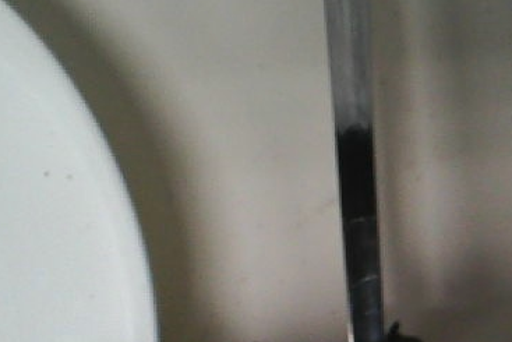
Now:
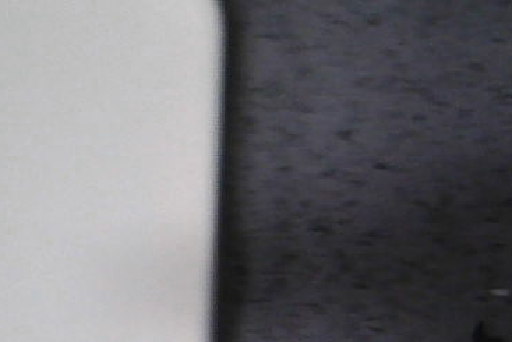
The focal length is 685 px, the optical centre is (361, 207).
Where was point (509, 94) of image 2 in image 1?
out of view
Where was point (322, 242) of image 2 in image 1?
out of view
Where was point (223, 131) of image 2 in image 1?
out of view
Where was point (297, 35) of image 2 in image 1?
out of view
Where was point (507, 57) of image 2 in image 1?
out of view
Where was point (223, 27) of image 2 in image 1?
out of view
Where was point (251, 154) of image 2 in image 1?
out of view
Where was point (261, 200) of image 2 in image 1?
out of view
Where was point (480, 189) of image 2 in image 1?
out of view
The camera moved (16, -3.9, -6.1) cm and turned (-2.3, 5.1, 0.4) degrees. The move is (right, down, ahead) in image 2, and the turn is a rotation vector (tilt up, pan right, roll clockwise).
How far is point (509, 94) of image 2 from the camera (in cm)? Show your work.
In image 1: out of view, so can't triangulate
Depth by eye ≈ 19.9 cm
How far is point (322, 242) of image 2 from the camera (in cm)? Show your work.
In image 1: out of view, so can't triangulate
Depth by eye ≈ 19.8 cm
